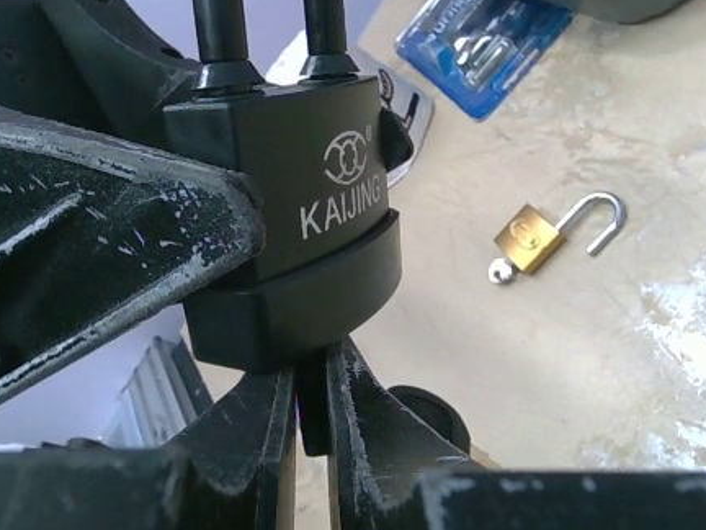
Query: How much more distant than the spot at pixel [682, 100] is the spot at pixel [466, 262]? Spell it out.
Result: Seven centimetres
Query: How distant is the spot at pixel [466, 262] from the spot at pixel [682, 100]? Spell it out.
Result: Sixteen centimetres
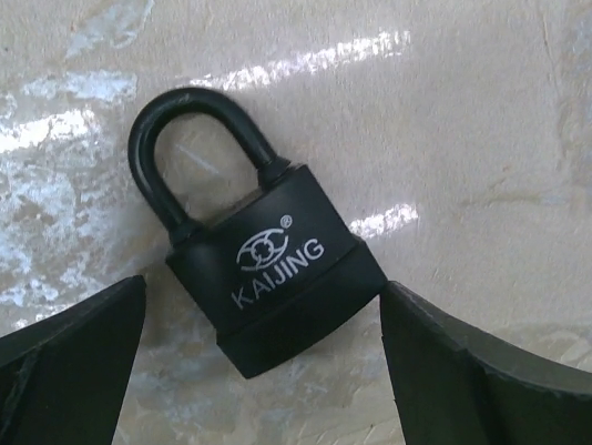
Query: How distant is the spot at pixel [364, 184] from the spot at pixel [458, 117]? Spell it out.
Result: Four centimetres
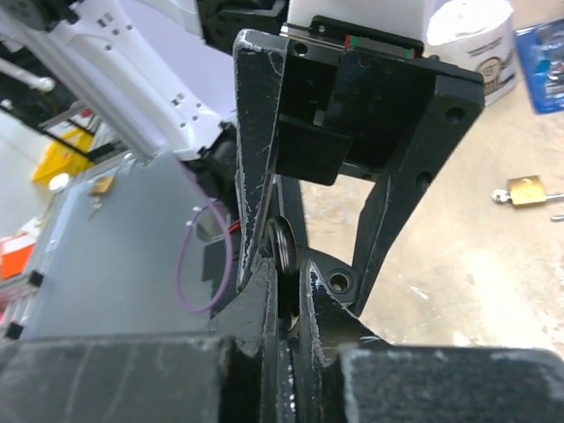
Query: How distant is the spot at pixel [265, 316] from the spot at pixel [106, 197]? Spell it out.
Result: Eighty-five centimetres
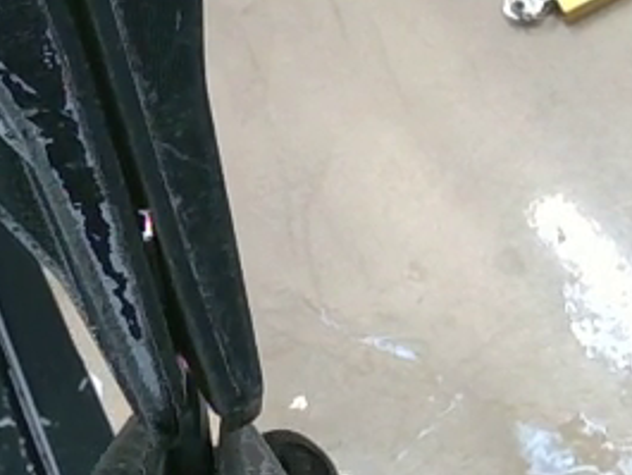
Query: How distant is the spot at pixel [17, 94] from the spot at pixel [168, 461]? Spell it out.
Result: Five centimetres
